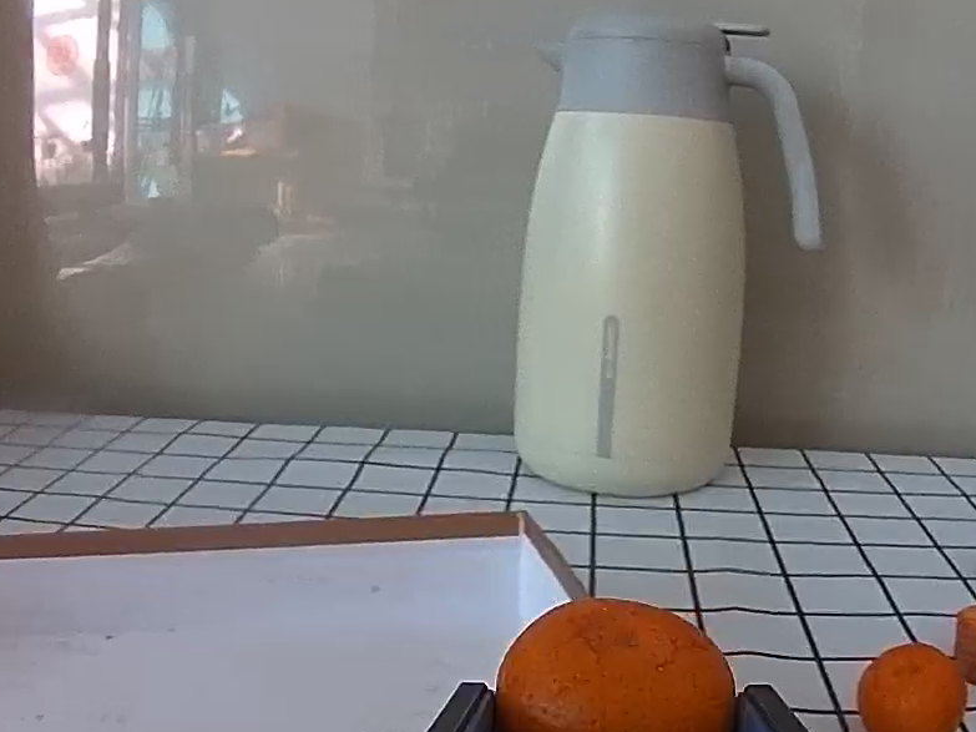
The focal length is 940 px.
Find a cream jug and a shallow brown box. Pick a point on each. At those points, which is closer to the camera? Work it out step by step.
Cream jug: at (631, 318), depth: about 50.5 cm
Shallow brown box: at (145, 549), depth: about 34.1 cm
Compare the depths: 34.1 < 50.5
Answer: shallow brown box
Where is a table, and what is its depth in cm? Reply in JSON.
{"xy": [369, 480], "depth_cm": 54.1}
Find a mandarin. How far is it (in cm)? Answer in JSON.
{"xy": [911, 692], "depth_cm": 30.6}
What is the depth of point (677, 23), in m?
0.470
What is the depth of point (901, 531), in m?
0.517
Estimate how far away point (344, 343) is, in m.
0.659
